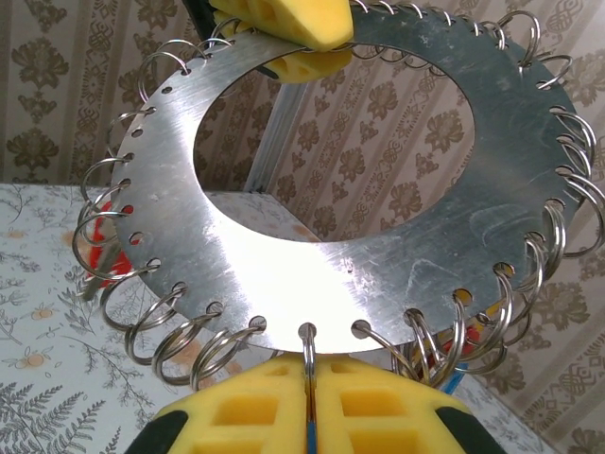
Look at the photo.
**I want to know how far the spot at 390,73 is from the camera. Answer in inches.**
Looks like 27.2 inches.

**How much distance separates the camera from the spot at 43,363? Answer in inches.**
The spot at 43,363 sits about 12.7 inches away.

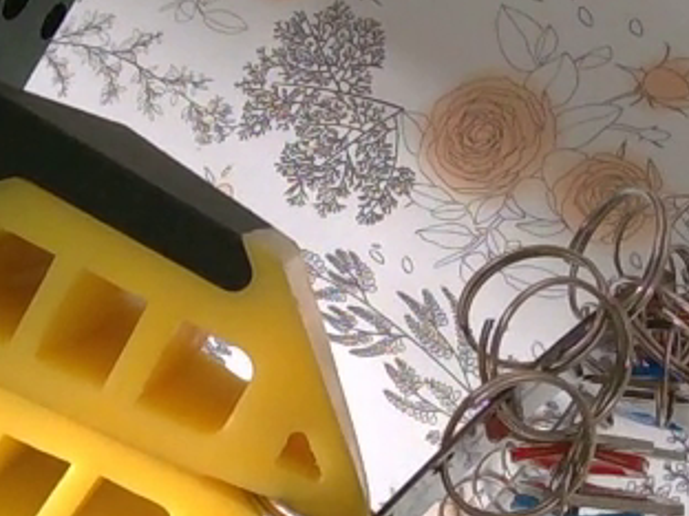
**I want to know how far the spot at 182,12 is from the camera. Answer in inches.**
Looks like 12.8 inches.

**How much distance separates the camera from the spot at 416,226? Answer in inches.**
The spot at 416,226 sits about 10.6 inches away.

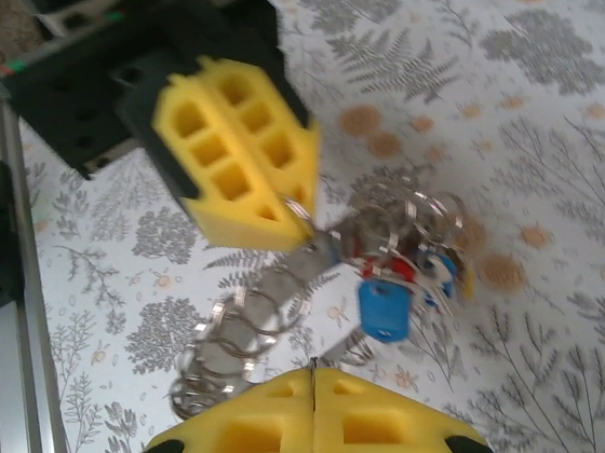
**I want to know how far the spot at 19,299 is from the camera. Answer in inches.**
Looks like 14.5 inches.

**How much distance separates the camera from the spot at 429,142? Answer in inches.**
The spot at 429,142 sits about 14.1 inches away.

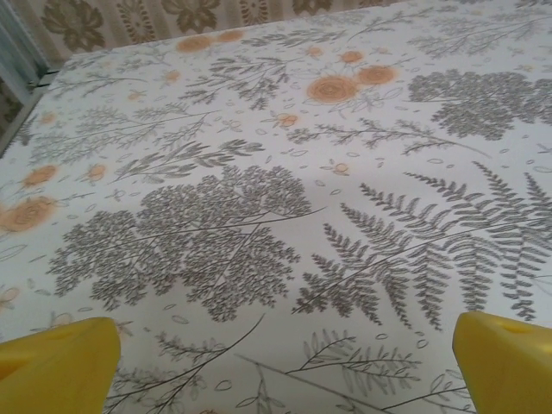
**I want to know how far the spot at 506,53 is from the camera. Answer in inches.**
Looks like 11.2 inches.

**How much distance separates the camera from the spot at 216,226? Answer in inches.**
The spot at 216,226 sits about 7.9 inches away.

